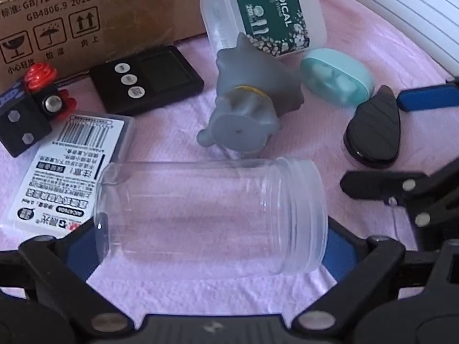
> Suppose a toy car drives from the black timer straight to the photo's right side. Does it have to cross the middle of the photo?
[A] no
[B] yes
[B] yes
> If the black timer were knocked straight sideways toward the farther of the photo's left and right edges, which edge would it head for, left or right?
[A] left
[B] right
[B] right
